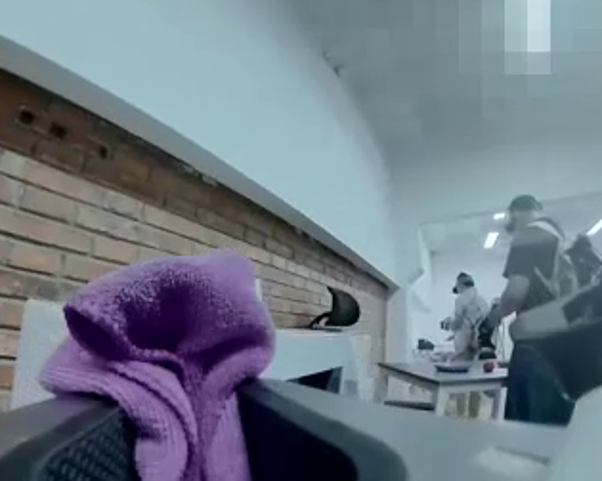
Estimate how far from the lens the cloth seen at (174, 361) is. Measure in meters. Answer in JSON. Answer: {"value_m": 0.09}
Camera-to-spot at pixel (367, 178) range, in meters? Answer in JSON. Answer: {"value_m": 2.27}
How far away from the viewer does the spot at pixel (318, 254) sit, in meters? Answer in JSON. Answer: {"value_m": 1.59}
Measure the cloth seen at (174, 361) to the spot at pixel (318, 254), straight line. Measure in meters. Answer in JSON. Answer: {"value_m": 1.51}
